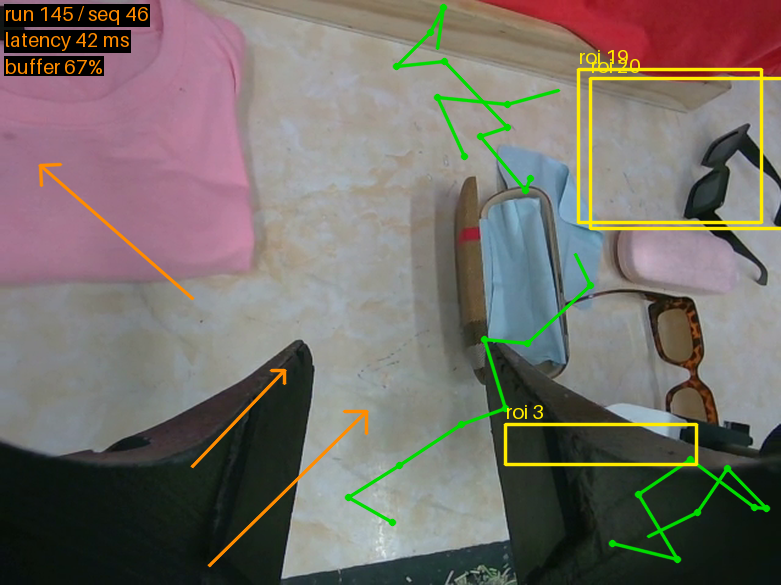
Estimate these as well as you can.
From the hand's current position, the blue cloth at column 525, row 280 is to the right.
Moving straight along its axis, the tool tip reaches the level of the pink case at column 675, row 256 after 9.6 in.
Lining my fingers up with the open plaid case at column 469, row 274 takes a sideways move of 1.9 in right.
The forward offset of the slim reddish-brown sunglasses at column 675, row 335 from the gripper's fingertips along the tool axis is 7.2 in.
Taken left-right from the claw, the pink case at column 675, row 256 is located 10.5 in right.
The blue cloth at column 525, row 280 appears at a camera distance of 15.0 in.
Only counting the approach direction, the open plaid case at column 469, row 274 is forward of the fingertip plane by 5.8 in.
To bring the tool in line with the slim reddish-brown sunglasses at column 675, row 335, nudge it right.
